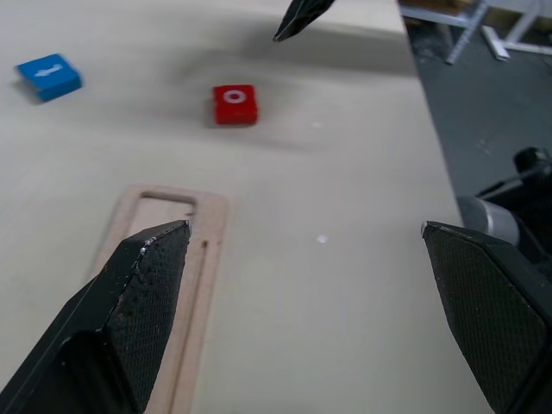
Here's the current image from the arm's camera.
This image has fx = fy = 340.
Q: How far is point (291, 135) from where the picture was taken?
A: 0.235 metres
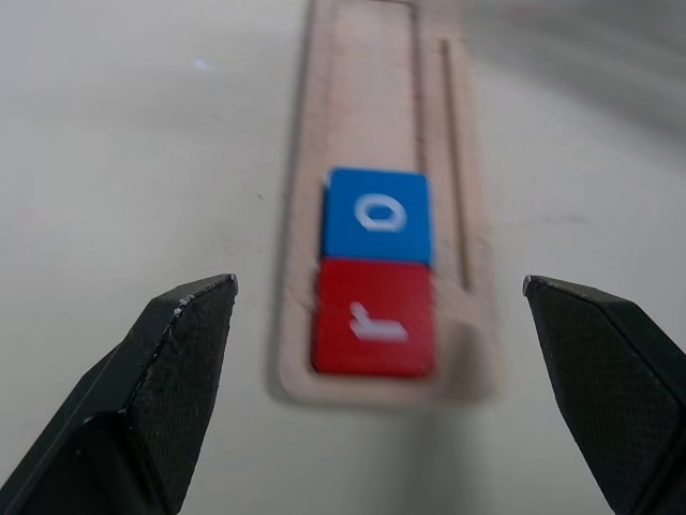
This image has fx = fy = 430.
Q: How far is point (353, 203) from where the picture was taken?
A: 0.125 metres
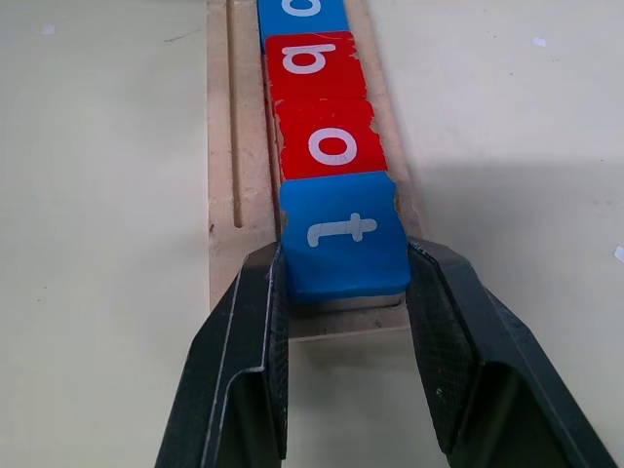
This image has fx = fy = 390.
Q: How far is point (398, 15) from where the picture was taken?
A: 0.155 metres
